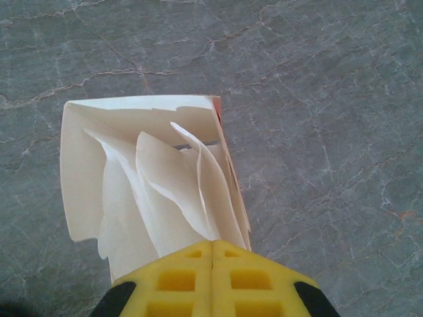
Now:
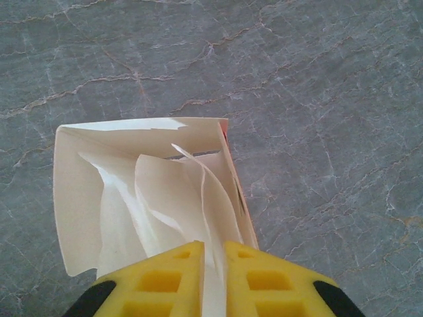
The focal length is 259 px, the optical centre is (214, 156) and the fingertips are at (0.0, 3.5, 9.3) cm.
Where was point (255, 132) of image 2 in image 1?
[254, 126]
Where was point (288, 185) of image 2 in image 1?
[285, 177]
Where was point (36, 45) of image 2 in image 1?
[45, 40]
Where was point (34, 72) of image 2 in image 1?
[44, 65]
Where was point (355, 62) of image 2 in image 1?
[353, 60]
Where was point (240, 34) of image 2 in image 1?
[240, 32]
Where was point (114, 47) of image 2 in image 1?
[119, 43]
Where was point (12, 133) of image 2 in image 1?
[21, 122]
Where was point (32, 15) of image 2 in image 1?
[43, 12]
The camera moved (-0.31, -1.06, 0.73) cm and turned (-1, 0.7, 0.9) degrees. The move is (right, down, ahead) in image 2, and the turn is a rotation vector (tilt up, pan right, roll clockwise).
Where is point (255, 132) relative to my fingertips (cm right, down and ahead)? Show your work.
Match in image 1: (254, 126)
Lens distortion: small
With the camera's turn undone = (254, 126) rotated by (1, -0.7, -0.9) degrees = (250, 121)
Parallax in y = 121 - 132 = -11 px
Pixels from centre = 121 - 156 = -35 px
Depth = (focal length × move down - pixels from centre × move ahead) / parallax = (259 × (-1.06) - (-35) × 0.73) / (-11) = (-274.54 - (-25.55)) / (-11) = -248.99 / (-11) = 22.6 cm
Right of the camera = (x - centre x) × depth / focal length = (255 - 214) × 22.6 / 259 = 3.6 cm
Down from the camera = (y - centre y) × depth / focal length = (132 - 156) × 22.6 / 259 = -2.1 cm
Offset = (right, down, depth) - fingertips = (3.6, -2.1, 22.6) - (0.0, 3.5, 9.3) = (3.6, -5.6, 13.3) cm
Between the fingers? no
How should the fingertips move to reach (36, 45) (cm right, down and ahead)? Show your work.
Match in image 1: (45, 40)
Lens distortion: small
With the camera's turn undone = (45, 40) rotated by (1, -0.7, -0.9) degrees = (37, 36)
Parallax in y = 36 - 45 = -9 px, too small to triangulate
Depth ≈ 20.6 cm
Right of the camera ≈ -14.3 cm
Down from the camera ≈ -8.9 cm
Offset = (right, down, depth) - fingertips = (-14.3, -8.9, 20.6) - (0.0, 3.5, 9.3) = (-14.3, -12.4, 11.3) cm
Between the fingers? no
